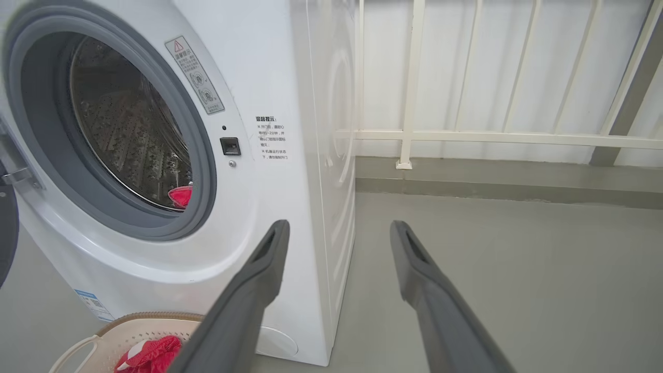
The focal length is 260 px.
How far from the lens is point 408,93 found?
109.3 centimetres

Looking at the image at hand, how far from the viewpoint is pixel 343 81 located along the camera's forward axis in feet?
1.507

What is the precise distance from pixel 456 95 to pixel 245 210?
1146mm

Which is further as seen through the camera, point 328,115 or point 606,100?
point 606,100

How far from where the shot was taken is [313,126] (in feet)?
0.970

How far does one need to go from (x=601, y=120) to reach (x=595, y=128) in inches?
1.45

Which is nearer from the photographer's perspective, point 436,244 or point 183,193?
point 183,193

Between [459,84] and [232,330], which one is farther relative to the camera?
[459,84]

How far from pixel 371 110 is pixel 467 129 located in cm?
46.0

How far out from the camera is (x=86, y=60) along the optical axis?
41.3 cm

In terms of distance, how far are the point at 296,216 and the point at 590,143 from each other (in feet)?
4.605

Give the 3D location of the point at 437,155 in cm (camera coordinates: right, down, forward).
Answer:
(56.5, -26.7, 132.5)

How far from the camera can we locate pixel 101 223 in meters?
0.442

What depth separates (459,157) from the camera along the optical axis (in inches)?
51.32

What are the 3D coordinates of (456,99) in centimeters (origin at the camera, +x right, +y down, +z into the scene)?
(56.9, -48.6, 113.4)

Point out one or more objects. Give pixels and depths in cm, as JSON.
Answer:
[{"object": "white washing machine", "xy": [269, 77], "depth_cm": 24.4}, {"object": "white railing", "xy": [492, 137], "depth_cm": 111.1}, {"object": "cream basket", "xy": [130, 327], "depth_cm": 50.0}]

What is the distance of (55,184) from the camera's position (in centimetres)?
41.4

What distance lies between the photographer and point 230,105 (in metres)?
0.285
